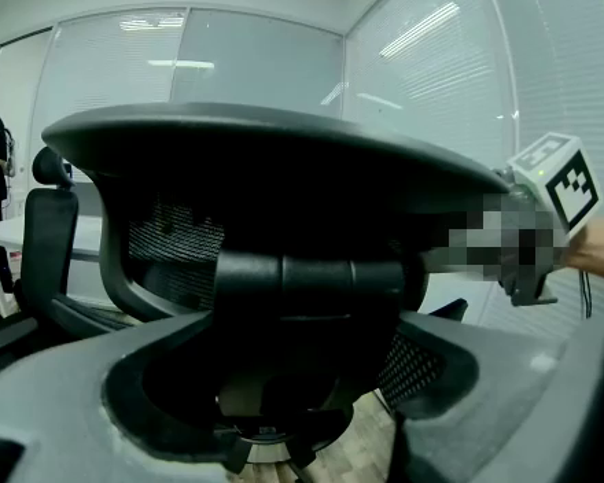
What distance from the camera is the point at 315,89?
4.244 ft

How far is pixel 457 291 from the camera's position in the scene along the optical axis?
0.659m

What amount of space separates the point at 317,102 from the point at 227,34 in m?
0.847

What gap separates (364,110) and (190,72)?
3.980ft

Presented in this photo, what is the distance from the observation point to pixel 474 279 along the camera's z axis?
59.4 cm

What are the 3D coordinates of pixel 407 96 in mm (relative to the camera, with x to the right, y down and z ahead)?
(520, -687, 795)

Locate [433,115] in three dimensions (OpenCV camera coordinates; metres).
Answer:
(0.557, -0.508, 0.685)

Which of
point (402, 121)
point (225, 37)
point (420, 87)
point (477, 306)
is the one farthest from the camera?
point (225, 37)

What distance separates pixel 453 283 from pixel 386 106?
938 millimetres

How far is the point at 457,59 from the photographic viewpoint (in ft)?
1.651

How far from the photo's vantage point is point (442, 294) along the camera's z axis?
2.382 feet

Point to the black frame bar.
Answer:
(304,273)

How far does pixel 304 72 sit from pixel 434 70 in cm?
98.7

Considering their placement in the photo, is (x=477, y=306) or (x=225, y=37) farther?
(x=225, y=37)

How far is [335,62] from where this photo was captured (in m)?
1.262

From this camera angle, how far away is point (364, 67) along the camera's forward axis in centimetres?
105.4

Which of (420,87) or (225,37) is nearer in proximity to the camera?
(420,87)

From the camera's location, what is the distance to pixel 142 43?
81.3 cm
